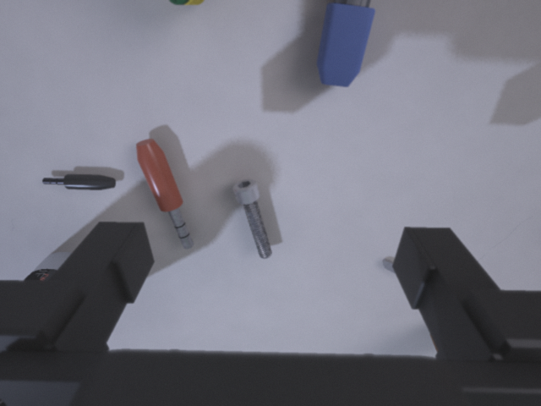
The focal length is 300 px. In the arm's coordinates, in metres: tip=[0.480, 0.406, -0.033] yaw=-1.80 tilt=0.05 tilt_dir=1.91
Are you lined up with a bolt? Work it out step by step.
Bolt: pixel (253, 214)
Going straight down, the gripper lands at: (279, 167)
Offset right in the image ≈ -0.013 m
Offset up in the image ≈ -0.023 m
Image right, in the arm's axes = (cos(yaw), sin(yaw)) = (cos(-1.80), sin(-1.80)) = (-0.227, -0.974)
Image up, in the arm's axes = (-sin(yaw), cos(yaw)) = (0.974, -0.227)
Move = offset right × image right + offset up × image up = -0.013 × (-0.227, -0.974) + (-0.023) × (0.974, -0.227) = (-0.019, 0.018) m
Target = tip + move = (0.480, 0.406) + (-0.019, 0.018) = (0.461, 0.424) m
Length of the move = √((-0.019)² + 0.018²) = 0.026 m
Lined up (within 0.02 m)? 0.026 ≥ 0.02, so no
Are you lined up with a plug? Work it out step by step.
Plug: pixel (163, 186)
Going straight down, the gripper lands at: (279, 167)
Offset right in the image ≈ -0.056 m
Offset up in the image ≈ -0.006 m
Image right, in the arm's axes = (cos(yaw), sin(yaw)) = (cos(-1.80), sin(-1.80)) = (-0.227, -0.974)
Image up, in the arm's axes = (-sin(yaw), cos(yaw)) = (0.974, -0.227)
Move = offset right × image right + offset up × image up = -0.056 × (-0.227, -0.974) + (-0.006) × (0.974, -0.227) = (0.007, 0.056) m
Target = tip + move = (0.480, 0.406) + (0.007, 0.056) = (0.487, 0.462) m
Length of the move = √(0.007² + 0.056²) = 0.056 m
Lined up (within 0.02 m)? 0.056 ≥ 0.02, so no
